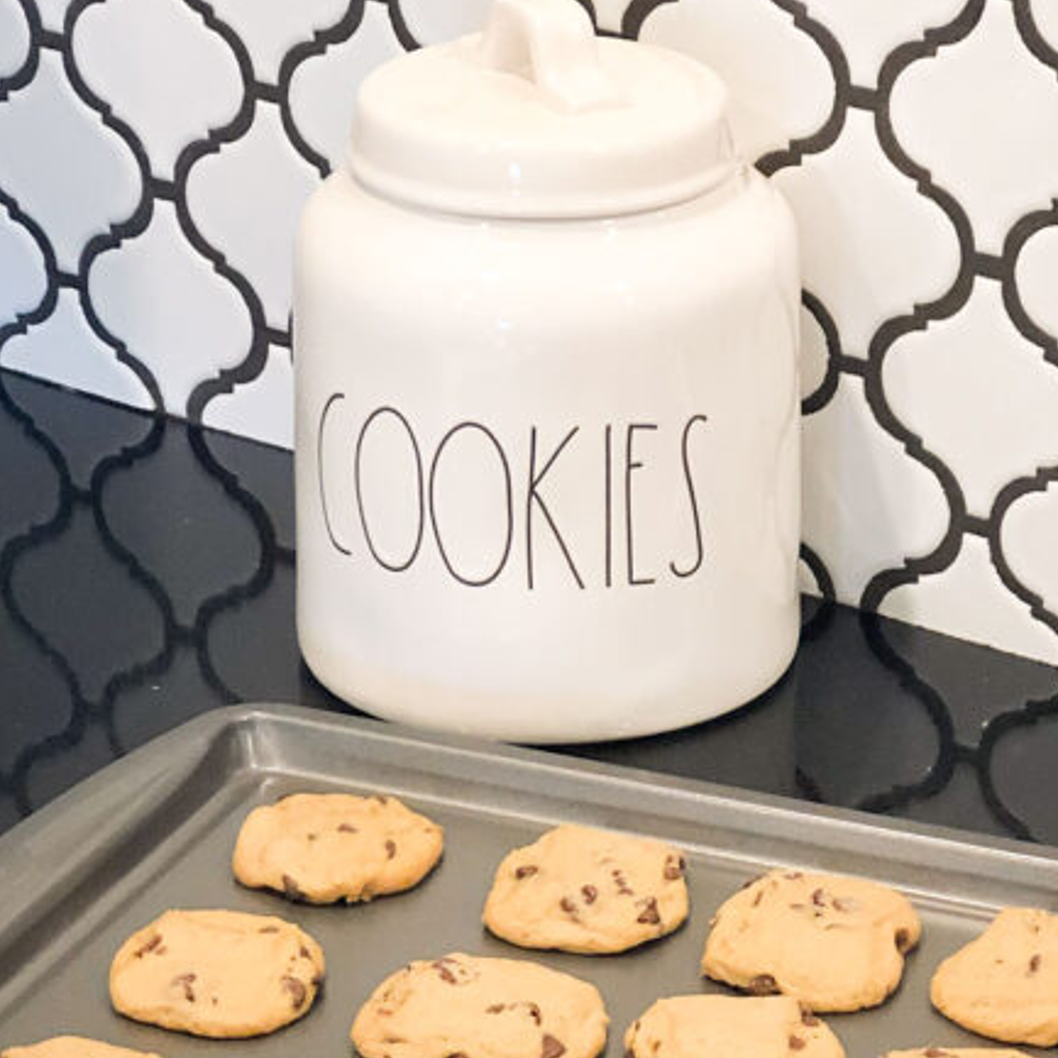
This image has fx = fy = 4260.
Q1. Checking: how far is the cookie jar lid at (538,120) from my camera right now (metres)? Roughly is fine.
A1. 1.30

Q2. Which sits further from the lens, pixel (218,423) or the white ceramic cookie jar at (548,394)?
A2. pixel (218,423)

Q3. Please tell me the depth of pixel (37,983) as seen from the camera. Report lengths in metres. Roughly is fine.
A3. 1.26

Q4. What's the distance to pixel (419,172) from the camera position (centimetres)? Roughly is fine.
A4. 130

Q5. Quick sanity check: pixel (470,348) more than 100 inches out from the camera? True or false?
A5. False.

